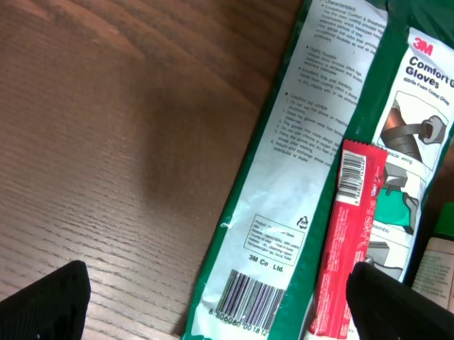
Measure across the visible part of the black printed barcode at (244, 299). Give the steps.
Actual span: about 3.5 cm
Endpoints: (224, 291), (275, 312)
Span in pixels = sqrt((275 - 224)^2 + (312 - 291)^2) = 55 px
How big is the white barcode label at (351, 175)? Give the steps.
Actual span: about 3.1 cm
Endpoints: (347, 202), (355, 153)
Span in pixels = sqrt((355 - 347)^2 + (202 - 153)^2) = 50 px
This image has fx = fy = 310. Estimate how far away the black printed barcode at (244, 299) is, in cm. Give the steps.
Distance = focal length * actual span / span in pixels = 310 * 3.5 / 55 = 19.7 cm
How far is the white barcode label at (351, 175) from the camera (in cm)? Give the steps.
Distance = focal length * actual span / span in pixels = 310 * 3.1 / 50 = 19.2 cm
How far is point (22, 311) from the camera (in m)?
0.065
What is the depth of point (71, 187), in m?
0.189
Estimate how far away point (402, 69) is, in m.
0.202
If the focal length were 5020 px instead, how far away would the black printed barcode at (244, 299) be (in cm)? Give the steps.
Distance = focal length * actual span / span in pixels = 5020 * 3.5 / 55 = 319.5 cm
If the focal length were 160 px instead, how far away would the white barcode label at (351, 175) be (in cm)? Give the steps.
Distance = focal length * actual span / span in pixels = 160 * 3.1 / 50 = 9.9 cm
